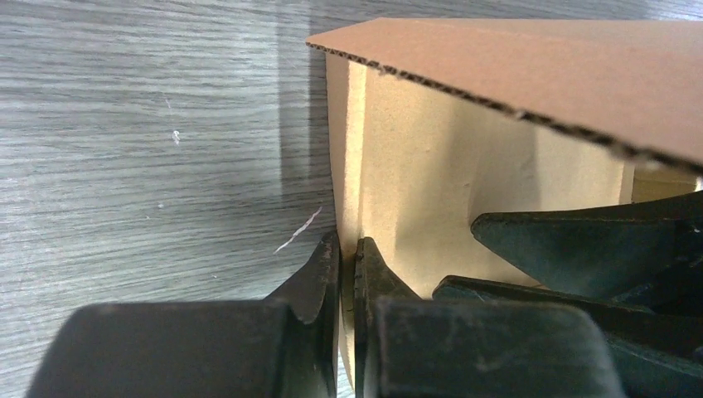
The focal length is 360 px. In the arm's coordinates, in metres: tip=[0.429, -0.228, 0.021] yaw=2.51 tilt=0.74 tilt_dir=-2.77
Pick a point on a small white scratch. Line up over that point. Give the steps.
Small white scratch: pixel (316, 213)
Where the gripper would land: (343, 242)
Error right in the image ~ -0.011 m
Error up in the image ~ 0.014 m
Image right, in the arm's axes = (cos(yaw), sin(yaw)) = (cos(2.51), sin(2.51)) = (-0.807, 0.590)
Image up, in the arm's axes = (-sin(yaw), cos(yaw)) = (-0.590, -0.807)
Move = error right * image right + error up * image up = -0.011 * (-0.807, 0.590) + 0.014 * (-0.590, -0.807) = (0.001, -0.018) m
New position = tip + move = (0.429, -0.228) + (0.001, -0.018) = (0.430, -0.246) m
Length of the move = sqrt(0.001**2 + (-0.018)**2) = 0.018 m
Lined up before moving (within 0.02 m)? 0.018 < 0.02, so yes
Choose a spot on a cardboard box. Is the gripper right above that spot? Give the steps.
Cardboard box: pixel (464, 151)
Where the gripper would land: (343, 242)
Error right in the image ~ 0.059 m
Error up in the image ~ 0.036 m
Image right, in the arm's axes = (cos(yaw), sin(yaw)) = (cos(2.51), sin(2.51)) = (-0.807, 0.590)
Image up, in the arm's axes = (-sin(yaw), cos(yaw)) = (-0.590, -0.807)
Move = error right * image right + error up * image up = 0.059 * (-0.807, 0.590) + 0.036 * (-0.590, -0.807) = (-0.069, 0.006) m
New position = tip + move = (0.429, -0.228) + (-0.069, 0.006) = (0.360, -0.222) m
Length of the move = sqrt((-0.069)**2 + 0.006**2) = 0.069 m
Lined up (within 0.02 m)? 0.069 >= 0.02, so no
